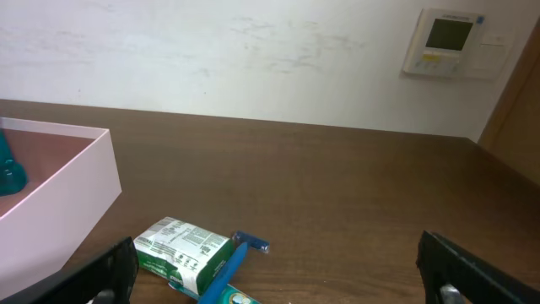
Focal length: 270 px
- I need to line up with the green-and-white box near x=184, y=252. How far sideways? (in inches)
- 3.0 in left
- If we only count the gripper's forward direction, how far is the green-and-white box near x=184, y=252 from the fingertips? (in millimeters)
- 114 mm
